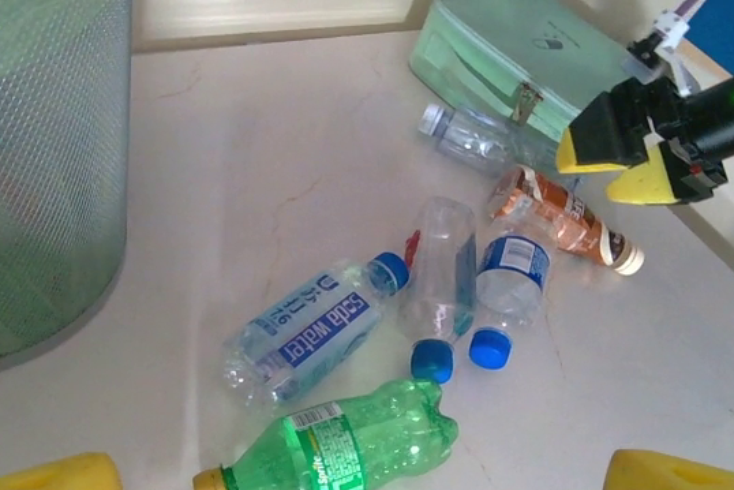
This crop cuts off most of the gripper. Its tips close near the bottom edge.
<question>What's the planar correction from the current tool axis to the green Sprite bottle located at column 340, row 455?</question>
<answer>1.0 cm to the left, then 14.9 cm down.</answer>
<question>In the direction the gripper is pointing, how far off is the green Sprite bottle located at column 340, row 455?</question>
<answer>16.2 cm.</answer>
